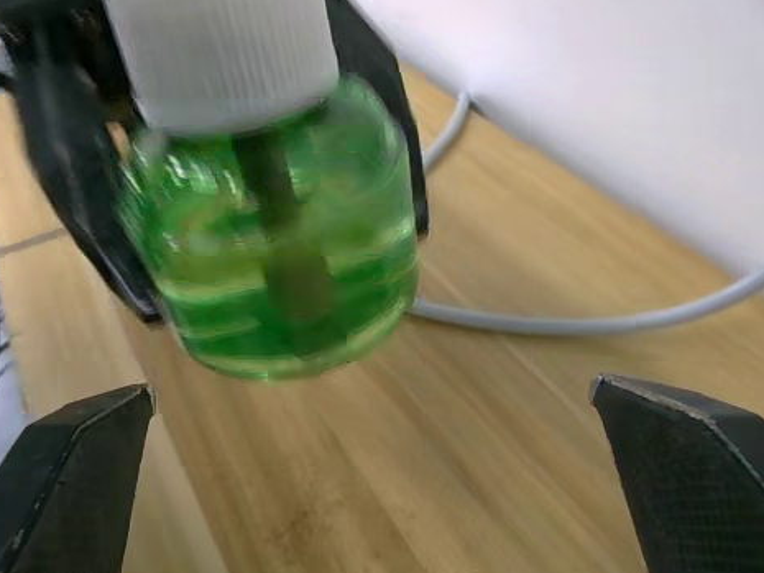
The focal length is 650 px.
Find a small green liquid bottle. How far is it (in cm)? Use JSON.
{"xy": [275, 232], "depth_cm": 9.0}
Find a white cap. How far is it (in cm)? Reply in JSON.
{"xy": [219, 22], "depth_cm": 7.4}
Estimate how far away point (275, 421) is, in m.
0.243
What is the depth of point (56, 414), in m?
0.086
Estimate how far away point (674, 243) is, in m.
0.287
